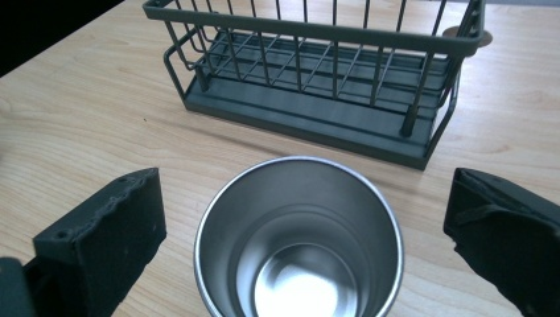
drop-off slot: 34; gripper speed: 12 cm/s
Is the surface at (473, 102) or the surface at (544, 16) the nearer one? -> The surface at (473, 102)
What's the depth to the surface at (484, 40)? -> 0.315 m
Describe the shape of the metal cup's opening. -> The metal cup's opening is round.
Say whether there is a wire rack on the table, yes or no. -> Yes
What depth does the camera see the shiny round stainless steel cup near (297, 241) at? -> 0.170 m
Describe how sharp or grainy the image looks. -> Slightly soft and grainy
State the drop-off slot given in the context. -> 34
